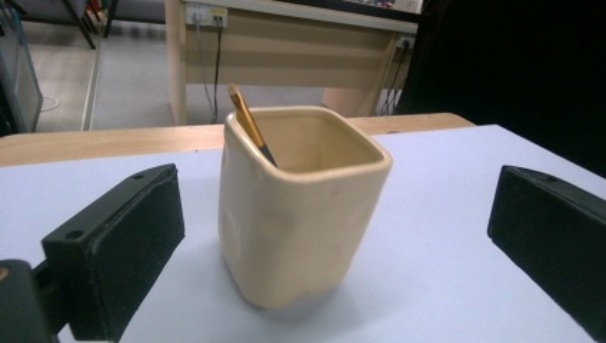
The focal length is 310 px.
What distance is the slim pen-like stick from the camera at, in cm? Just the number.
19.3
The cup width, in cm? Just the number.
10.1
how far away is the cup from the camera in this shot
In cm, please. Just the number.
15.5
